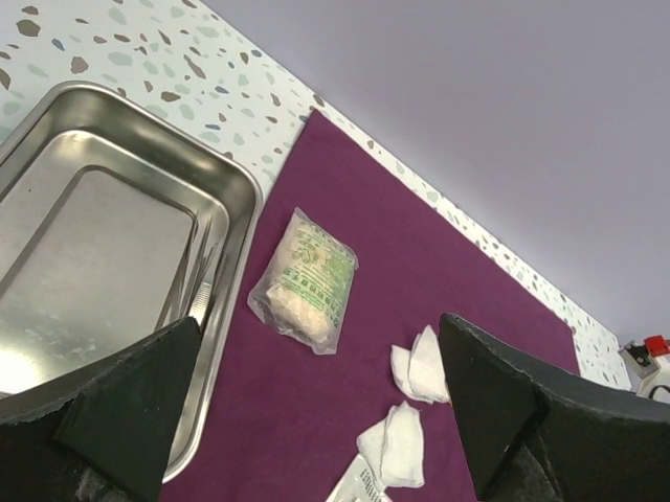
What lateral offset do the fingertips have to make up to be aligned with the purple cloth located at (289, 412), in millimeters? 32 mm left
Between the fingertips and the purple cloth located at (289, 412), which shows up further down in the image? the purple cloth located at (289, 412)
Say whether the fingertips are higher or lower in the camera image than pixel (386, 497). higher
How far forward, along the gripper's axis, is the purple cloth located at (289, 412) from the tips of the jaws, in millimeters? 38 mm
